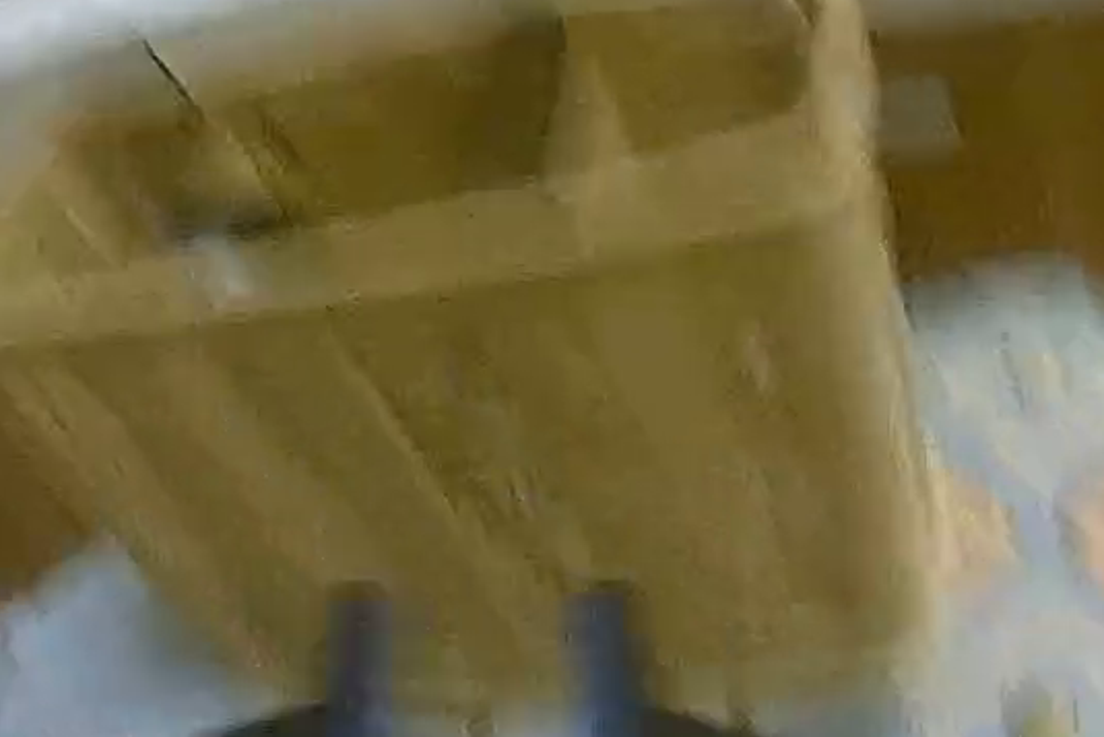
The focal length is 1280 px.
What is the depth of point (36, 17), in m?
0.45
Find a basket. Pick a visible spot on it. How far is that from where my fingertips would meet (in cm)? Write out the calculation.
Where the fingertips would meet: pixel (494, 677), depth ≈ 12.9 cm
Basket: pixel (494, 306), depth ≈ 19.5 cm
Ahead = object depth − fingertip depth = 19.5 − 12.9 = 6.6 cm
Right of the fingertips ≈ 0.0 cm
Down from the fingertips ≈ -4.0 cm
Total distance = √(ahead² + right² + down²) = √(6.6² + 0.0² + (-4.0)²) = 7.7 cm
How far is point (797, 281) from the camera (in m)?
0.18
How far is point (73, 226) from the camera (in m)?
0.29
